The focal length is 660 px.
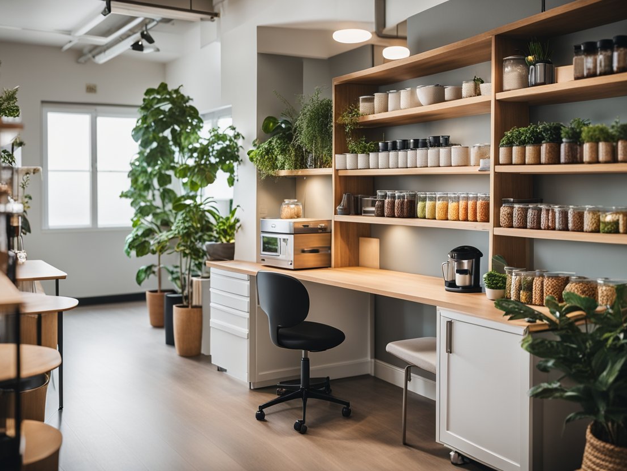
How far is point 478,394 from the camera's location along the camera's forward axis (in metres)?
3.23

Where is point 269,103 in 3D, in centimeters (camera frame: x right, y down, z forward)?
(-36, -107, 531)

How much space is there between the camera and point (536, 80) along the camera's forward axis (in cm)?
334

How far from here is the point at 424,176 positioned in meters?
4.52

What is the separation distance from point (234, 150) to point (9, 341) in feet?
10.1

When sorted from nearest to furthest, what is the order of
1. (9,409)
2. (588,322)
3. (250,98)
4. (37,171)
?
(9,409)
(588,322)
(37,171)
(250,98)

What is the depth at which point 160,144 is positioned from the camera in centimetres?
645

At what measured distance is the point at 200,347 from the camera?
5825 millimetres

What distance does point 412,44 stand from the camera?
4519 millimetres

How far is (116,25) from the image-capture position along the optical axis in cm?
677

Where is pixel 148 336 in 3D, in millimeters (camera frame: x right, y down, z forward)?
(-1653, 1014, 6562)

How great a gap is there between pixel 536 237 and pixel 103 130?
6.43m

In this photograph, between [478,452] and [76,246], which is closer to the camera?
[478,452]

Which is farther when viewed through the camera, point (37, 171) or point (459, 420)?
point (37, 171)

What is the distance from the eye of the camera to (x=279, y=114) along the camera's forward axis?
5.36m

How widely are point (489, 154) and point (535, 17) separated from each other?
2.56 ft

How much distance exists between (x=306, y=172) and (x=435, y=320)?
1.45 m

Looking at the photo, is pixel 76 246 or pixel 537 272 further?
pixel 76 246

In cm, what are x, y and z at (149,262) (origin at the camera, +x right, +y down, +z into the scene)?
(-216, 36, 859)

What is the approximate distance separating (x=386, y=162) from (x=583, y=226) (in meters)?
1.52

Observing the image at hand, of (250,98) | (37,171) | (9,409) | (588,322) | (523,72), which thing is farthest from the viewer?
(250,98)

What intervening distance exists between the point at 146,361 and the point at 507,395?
3465 mm

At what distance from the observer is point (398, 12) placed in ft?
14.8
